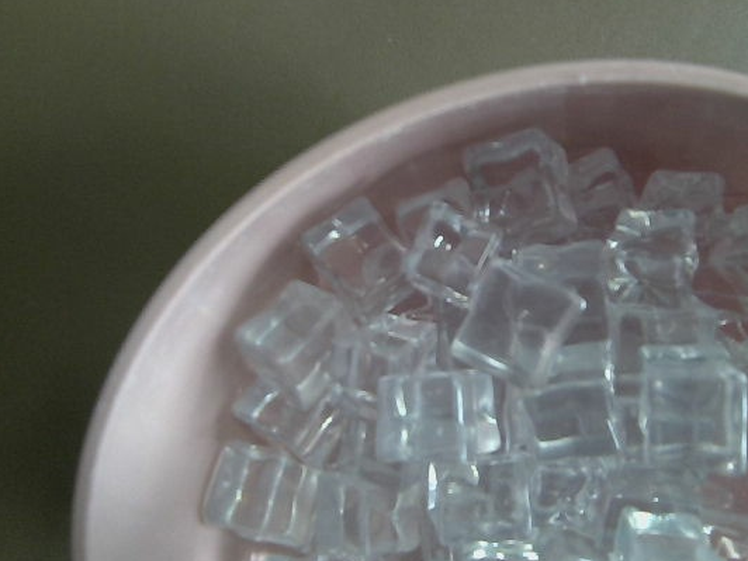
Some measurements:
Q: Which is nearest the camera out of the pink bowl and the ice near (355, 252)?
A: pink bowl
Q: Would the ice near (355, 252) go between two walls 2 inches apart? Answer yes or no.
A: yes
